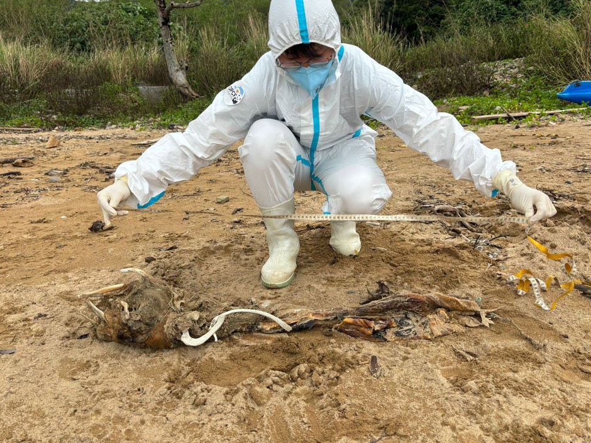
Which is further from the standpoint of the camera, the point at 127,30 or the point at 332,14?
the point at 127,30

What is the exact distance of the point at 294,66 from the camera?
2.09 meters

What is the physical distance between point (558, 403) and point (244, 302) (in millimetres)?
1265

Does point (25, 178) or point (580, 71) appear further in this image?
point (580, 71)

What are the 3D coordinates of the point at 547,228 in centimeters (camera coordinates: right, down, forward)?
(140, 4, 267)

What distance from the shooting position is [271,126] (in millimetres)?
2216

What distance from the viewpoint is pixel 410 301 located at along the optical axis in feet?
6.37

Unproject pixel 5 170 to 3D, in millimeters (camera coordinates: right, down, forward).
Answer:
(-3111, -546, 5169)

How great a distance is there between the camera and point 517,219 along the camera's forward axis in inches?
74.5

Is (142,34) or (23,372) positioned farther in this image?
(142,34)

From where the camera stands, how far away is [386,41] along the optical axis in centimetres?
966

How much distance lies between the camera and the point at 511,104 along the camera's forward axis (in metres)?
6.84

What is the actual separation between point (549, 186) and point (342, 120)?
1.89 metres

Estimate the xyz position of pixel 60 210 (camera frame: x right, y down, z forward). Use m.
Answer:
(-1.81, -0.08, 3.72)

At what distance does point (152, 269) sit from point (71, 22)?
45.5 feet

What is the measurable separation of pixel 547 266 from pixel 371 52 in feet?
25.3

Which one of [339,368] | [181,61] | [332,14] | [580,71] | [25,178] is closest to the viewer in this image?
[339,368]

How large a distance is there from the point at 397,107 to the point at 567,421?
137 centimetres

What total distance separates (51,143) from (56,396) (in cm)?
582

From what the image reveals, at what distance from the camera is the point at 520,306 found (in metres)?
1.99

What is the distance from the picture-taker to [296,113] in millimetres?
2279

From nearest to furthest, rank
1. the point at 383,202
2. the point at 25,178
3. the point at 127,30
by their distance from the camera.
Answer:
the point at 383,202 → the point at 25,178 → the point at 127,30

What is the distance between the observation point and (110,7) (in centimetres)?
1462
